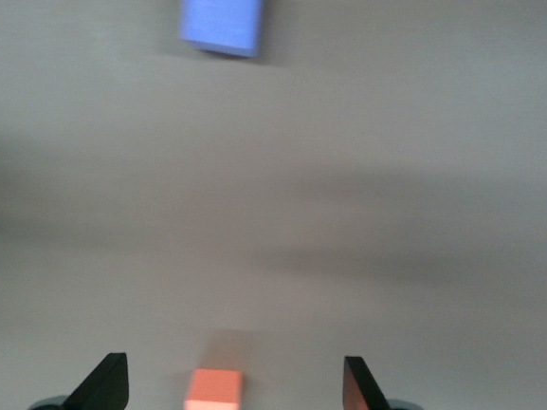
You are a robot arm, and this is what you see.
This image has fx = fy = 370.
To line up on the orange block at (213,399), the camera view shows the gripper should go down.
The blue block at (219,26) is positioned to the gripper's left.
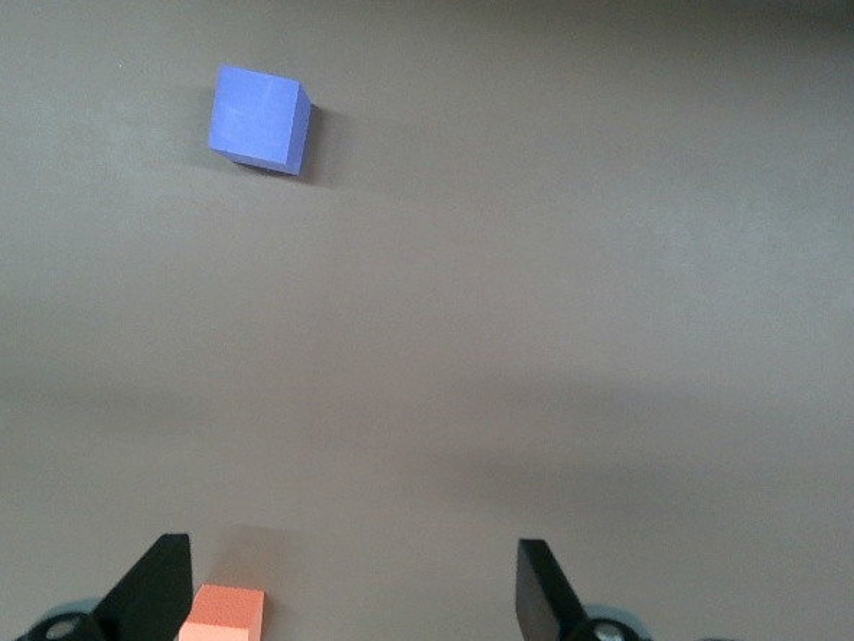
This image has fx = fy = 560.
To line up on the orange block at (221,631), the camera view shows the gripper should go down.
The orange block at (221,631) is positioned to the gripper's left.
